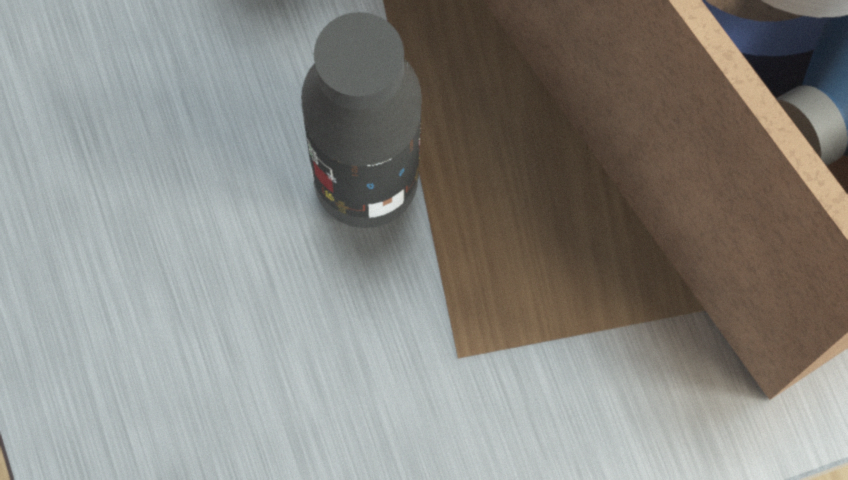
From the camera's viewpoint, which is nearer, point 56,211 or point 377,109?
point 377,109

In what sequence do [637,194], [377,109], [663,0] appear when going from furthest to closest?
[637,194]
[377,109]
[663,0]

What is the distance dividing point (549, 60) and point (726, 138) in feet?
0.459

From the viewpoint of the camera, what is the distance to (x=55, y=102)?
704mm

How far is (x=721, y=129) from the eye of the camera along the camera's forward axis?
1.825 ft

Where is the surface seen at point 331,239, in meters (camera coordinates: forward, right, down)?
(0.690, -0.037, 0.000)

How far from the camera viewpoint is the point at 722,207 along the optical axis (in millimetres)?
597

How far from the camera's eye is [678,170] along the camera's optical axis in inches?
24.28

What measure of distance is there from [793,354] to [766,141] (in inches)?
4.63

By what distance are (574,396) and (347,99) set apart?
17.3 centimetres

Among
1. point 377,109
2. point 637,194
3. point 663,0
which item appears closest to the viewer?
point 663,0

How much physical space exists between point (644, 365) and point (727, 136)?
0.488ft

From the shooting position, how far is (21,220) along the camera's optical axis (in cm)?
69.0

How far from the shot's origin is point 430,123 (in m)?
0.702

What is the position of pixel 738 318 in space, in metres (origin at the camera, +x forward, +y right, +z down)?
(0.650, 0.119, 0.030)

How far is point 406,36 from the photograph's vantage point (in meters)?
0.712

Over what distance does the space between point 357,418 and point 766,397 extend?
0.161 metres

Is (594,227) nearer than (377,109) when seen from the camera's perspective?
No

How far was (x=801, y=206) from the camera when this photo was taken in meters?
0.532

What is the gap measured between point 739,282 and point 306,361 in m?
0.172

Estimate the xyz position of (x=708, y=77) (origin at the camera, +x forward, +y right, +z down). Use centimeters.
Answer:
(54.1, 9.0, -5.1)

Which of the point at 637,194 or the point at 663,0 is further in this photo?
the point at 637,194

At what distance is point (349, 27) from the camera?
1.874 feet
